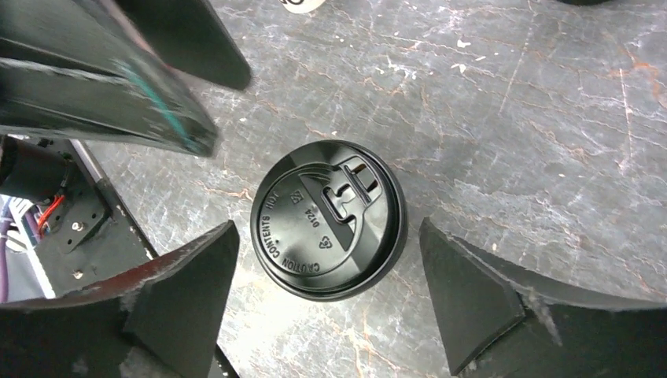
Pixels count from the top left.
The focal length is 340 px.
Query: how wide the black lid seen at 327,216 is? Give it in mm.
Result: 86mm.
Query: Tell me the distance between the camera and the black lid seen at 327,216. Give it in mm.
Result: 180mm.
